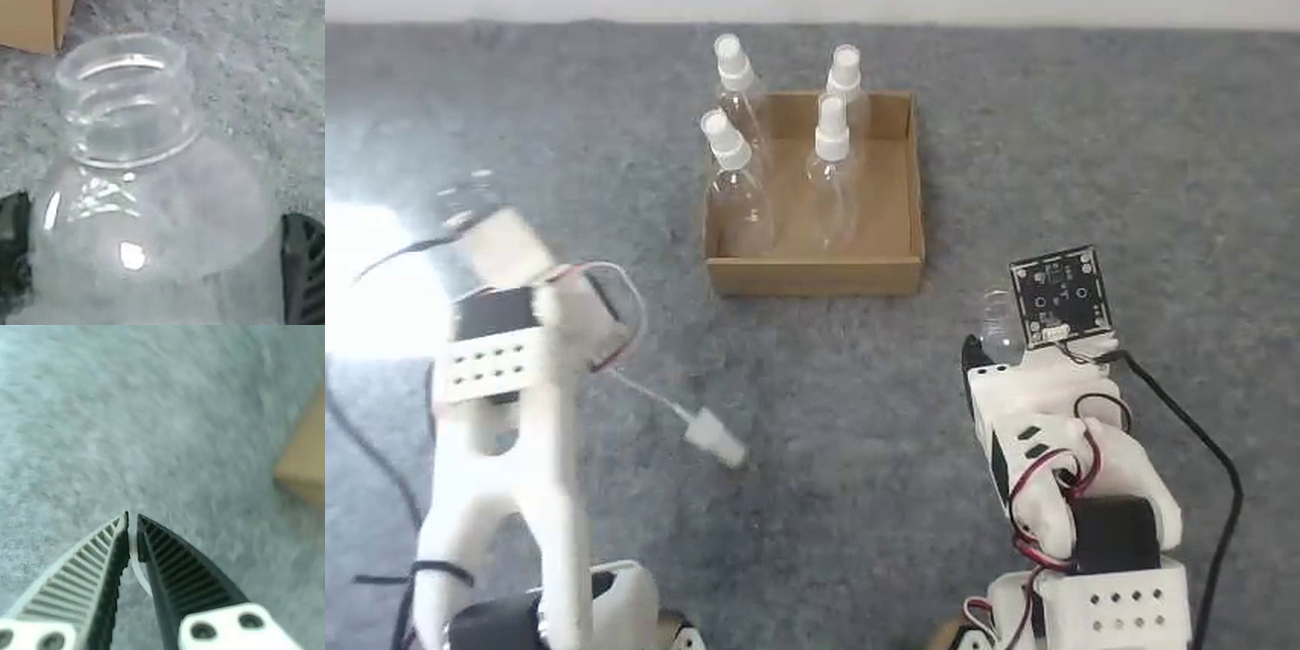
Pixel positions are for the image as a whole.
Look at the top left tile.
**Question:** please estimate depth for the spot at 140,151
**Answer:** around 14 cm

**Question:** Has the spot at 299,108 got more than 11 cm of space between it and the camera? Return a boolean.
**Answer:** true

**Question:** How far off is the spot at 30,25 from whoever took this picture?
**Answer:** around 24 cm

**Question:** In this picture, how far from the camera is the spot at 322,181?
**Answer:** around 26 cm

